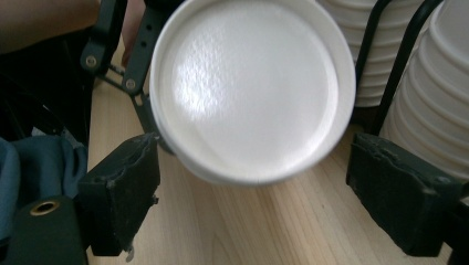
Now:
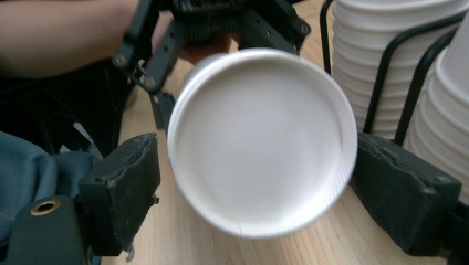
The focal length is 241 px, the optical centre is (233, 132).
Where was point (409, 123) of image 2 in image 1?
[396, 88]
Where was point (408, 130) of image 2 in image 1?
[395, 96]
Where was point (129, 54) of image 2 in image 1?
moved
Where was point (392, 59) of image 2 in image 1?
[380, 18]
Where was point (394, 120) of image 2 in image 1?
[380, 86]
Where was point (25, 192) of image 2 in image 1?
out of view
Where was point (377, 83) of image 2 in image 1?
[364, 46]
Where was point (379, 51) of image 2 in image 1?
[367, 10]
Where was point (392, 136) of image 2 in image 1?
[377, 102]
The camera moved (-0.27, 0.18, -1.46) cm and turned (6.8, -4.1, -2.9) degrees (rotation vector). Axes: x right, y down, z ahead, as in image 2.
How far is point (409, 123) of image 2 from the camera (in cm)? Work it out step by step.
Same point in image 1: (396, 88)
Lens distortion: small
Corrected for the turn = (396, 88) rotated by (-6.8, 4.1, 2.9) degrees = (422, 125)
Parallax in x = 422 - 409 = 13 px
Pixels from centre = 422 - 233 = 189 px
Depth = (focal length × move right - pixels from centre × move ahead) / parallax = (241 × (-0.27) - 189 × (-1.46)) / 13 = (-65.07 - (-275.94)) / 13 = 210.87 / 13 = 16.2 cm
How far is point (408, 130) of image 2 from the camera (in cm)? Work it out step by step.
Same point in image 1: (395, 96)
Lens distortion: small
Corrected for the turn = (395, 96) rotated by (-6.8, 4.1, 2.9) degrees = (421, 133)
Parallax in x = 421 - 408 = 13 px
Pixels from centre = 421 - 233 = 188 px
Depth = (focal length × move right - pixels from centre × move ahead) / parallax = (241 × (-0.27) - 188 × (-1.46)) / 13 = (-65.07 - (-274.48)) / 13 = 209.41 / 13 = 16.1 cm
